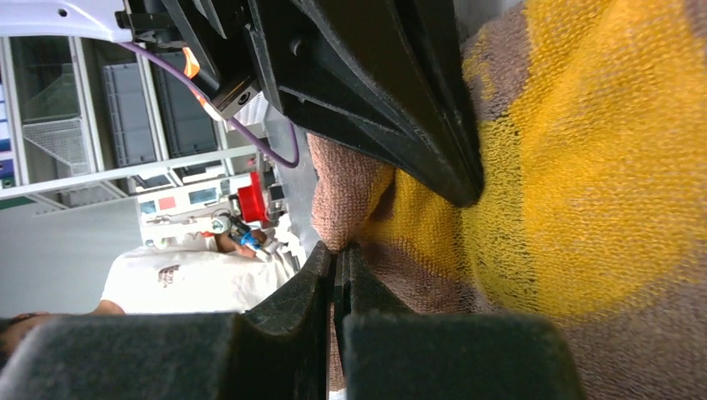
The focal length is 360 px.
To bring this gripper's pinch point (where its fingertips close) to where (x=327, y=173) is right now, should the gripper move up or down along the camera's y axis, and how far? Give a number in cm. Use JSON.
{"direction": "up", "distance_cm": 2.9}

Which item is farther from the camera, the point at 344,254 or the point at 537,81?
the point at 344,254

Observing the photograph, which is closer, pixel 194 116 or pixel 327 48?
pixel 327 48

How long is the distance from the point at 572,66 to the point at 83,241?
2.69 metres

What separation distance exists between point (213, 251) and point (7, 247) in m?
1.81

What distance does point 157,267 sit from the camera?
1077mm

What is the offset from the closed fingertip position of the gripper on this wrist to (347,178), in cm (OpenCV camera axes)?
(0.3, -2.7, -1.2)

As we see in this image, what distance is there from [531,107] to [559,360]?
74 mm

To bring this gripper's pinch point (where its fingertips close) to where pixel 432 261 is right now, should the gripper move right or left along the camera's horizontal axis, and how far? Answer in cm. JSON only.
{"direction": "right", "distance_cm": 3.6}

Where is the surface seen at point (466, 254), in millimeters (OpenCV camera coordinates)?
(42, 20, 137)

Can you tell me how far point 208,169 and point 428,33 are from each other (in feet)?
7.53

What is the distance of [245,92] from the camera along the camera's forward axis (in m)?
0.13

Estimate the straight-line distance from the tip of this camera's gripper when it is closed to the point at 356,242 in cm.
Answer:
1.2

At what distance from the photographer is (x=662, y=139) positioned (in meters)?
0.07

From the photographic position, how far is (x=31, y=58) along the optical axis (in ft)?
6.45

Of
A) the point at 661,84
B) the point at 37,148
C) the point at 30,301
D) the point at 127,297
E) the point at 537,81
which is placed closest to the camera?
the point at 661,84

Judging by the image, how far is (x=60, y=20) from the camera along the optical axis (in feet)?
0.93

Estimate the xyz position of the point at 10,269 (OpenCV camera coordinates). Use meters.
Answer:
(-1.980, 0.384, 2.046)

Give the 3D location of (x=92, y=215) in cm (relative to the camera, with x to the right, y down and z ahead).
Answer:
(-161.1, 7.9, 218.6)

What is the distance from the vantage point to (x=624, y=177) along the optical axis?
0.07m

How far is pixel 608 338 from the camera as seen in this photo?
0.09m

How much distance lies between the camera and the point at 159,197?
227.7cm

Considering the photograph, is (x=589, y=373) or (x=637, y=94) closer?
(x=637, y=94)

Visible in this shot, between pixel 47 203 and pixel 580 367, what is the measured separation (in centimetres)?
264.5

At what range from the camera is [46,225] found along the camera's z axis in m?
2.12

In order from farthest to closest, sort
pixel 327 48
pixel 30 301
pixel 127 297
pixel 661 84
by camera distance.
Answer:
1. pixel 30 301
2. pixel 127 297
3. pixel 327 48
4. pixel 661 84

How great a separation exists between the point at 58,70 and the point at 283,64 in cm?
258.9
